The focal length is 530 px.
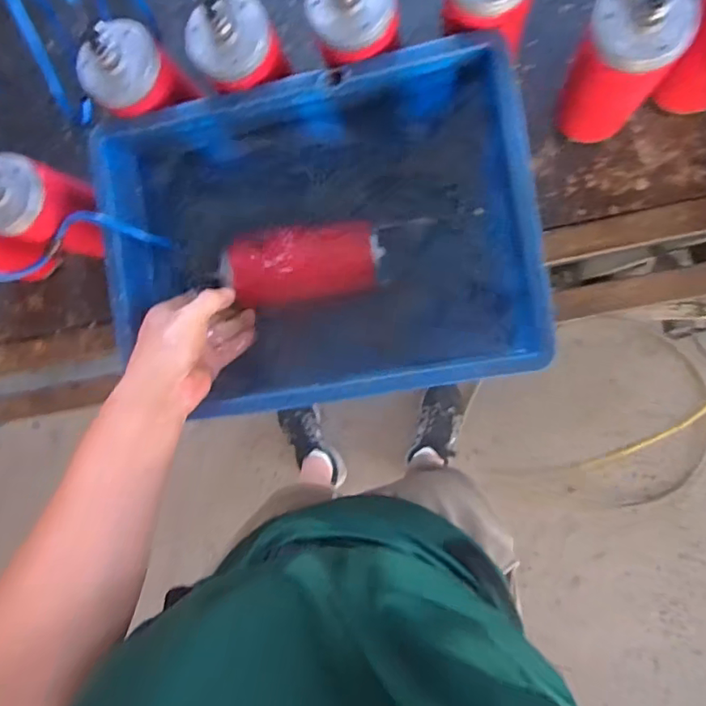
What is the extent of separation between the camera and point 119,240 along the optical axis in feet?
1.69

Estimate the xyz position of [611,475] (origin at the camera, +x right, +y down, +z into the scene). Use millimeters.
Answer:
(642, 304, 1330)

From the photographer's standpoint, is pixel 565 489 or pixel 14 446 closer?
pixel 565 489

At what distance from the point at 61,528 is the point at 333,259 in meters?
0.34

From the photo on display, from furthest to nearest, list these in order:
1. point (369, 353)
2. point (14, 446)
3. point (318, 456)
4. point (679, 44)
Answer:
point (14, 446) → point (318, 456) → point (369, 353) → point (679, 44)

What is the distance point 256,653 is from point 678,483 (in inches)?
50.97

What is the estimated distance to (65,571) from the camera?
1.240ft

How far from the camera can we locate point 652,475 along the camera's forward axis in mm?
1296

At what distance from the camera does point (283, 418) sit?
1382 mm

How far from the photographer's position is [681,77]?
0.48 m

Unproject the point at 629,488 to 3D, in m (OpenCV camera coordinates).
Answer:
(0.682, 0.334, 1.321)

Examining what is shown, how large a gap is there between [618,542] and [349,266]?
1.17m

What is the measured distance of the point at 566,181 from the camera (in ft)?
1.91

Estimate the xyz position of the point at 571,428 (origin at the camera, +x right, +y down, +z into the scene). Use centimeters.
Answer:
(51.5, 17.8, 126.2)

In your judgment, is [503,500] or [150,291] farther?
[503,500]

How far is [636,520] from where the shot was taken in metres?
1.33

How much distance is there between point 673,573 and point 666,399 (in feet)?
1.46

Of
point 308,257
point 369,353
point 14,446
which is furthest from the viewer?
point 14,446

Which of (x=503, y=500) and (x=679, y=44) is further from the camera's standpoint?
(x=503, y=500)

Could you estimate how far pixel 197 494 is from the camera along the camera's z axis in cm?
147.4

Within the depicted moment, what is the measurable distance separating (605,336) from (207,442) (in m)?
1.05

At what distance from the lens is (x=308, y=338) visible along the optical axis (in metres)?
0.61

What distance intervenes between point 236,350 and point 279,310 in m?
0.07
